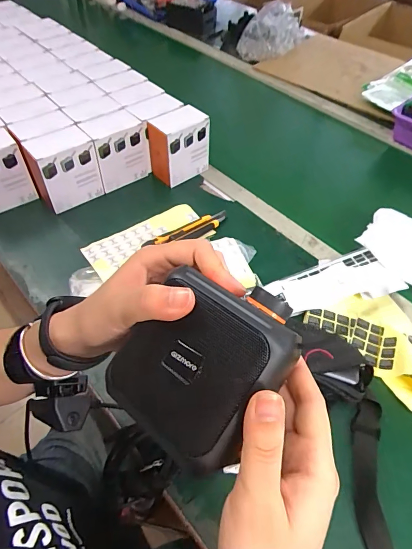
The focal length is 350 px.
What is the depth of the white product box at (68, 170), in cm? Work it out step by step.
Endpoints: (52, 133), (80, 205)
True span ~ 13.6 cm
Apparent span = sqrt((80 - 52)**2 + (205 - 133)**2) = 77 px
Depth = focal length * true span / apparent span = 350 * 13.6 / 77 = 61.8 cm
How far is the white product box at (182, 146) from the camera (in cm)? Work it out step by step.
Endpoints: (178, 108), (178, 185)
True span ~ 14.9 cm
Apparent span = 185 - 108 = 77 px
Depth = focal length * true span / apparent span = 350 * 14.9 / 77 = 67.7 cm
